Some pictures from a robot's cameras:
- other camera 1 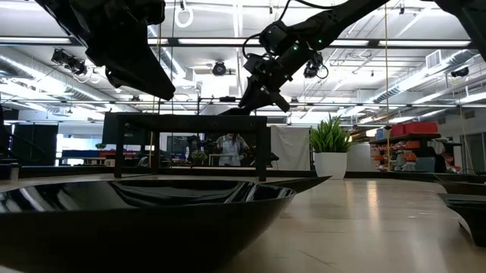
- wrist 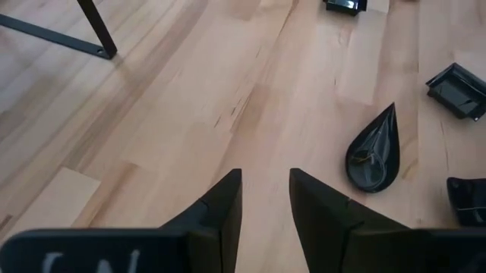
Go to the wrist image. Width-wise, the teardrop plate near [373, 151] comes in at 5 cm.
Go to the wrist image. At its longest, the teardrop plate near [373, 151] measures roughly 7 cm.
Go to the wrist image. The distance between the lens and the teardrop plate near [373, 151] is 23 cm.
